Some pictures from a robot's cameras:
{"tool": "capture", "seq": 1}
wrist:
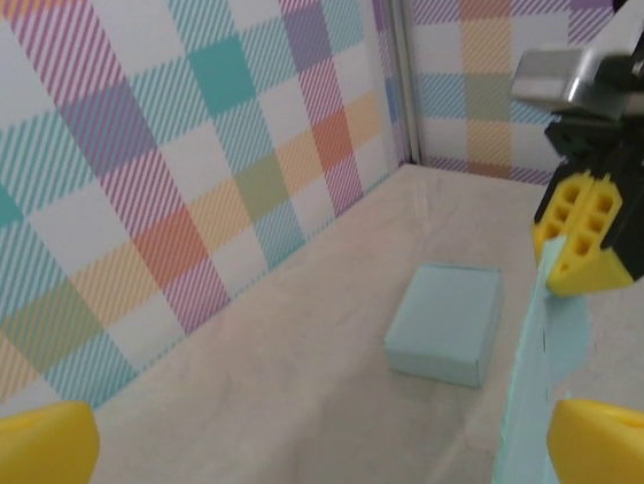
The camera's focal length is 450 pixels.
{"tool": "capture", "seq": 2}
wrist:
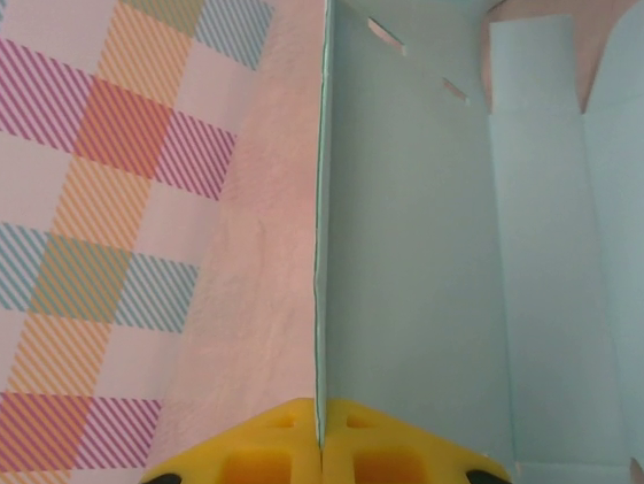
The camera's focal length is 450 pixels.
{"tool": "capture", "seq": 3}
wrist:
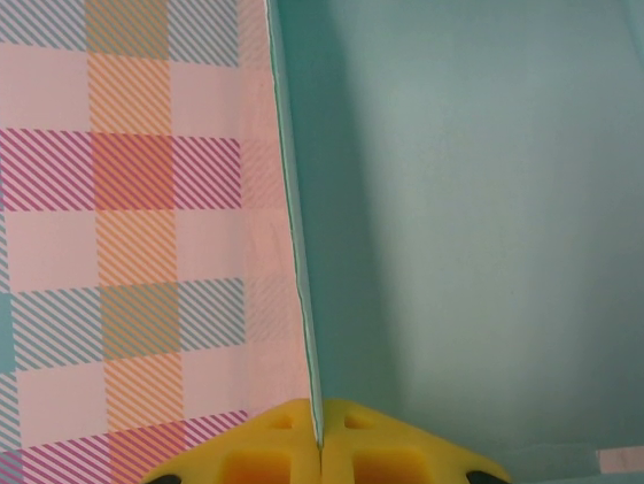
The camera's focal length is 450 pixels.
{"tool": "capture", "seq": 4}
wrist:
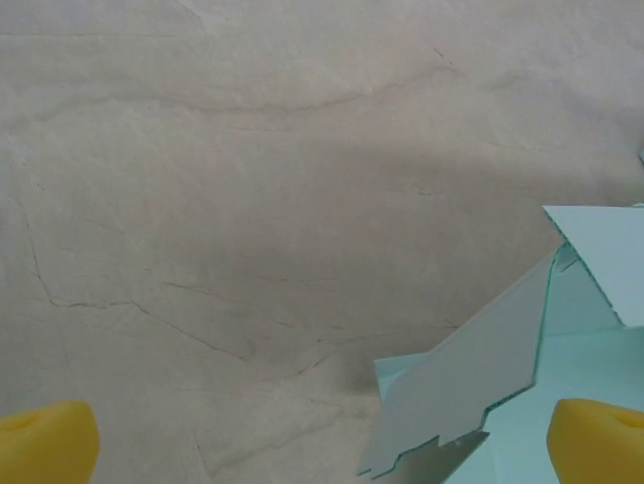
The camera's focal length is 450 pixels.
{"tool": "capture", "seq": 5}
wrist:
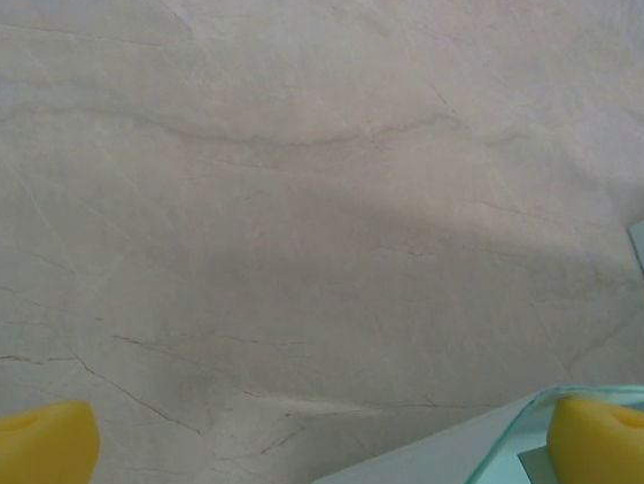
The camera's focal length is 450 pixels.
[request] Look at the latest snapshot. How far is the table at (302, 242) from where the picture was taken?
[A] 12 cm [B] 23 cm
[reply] [B] 23 cm
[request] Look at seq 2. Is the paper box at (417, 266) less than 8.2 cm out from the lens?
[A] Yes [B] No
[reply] [B] No
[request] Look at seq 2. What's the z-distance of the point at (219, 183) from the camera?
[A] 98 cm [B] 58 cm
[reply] [B] 58 cm
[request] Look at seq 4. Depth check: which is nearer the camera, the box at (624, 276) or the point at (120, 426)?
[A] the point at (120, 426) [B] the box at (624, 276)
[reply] [B] the box at (624, 276)
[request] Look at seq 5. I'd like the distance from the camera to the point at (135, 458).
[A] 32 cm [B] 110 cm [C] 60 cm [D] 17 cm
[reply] [D] 17 cm
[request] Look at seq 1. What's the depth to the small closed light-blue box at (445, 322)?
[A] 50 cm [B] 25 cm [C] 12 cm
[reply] [A] 50 cm
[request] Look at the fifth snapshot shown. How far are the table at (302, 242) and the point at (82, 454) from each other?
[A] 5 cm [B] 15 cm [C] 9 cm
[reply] [B] 15 cm
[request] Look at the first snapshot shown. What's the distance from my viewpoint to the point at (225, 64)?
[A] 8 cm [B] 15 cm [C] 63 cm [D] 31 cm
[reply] [C] 63 cm
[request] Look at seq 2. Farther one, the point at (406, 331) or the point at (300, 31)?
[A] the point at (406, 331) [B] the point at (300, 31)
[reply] [B] the point at (300, 31)
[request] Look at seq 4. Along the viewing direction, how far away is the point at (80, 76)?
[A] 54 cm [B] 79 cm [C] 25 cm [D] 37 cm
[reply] [C] 25 cm
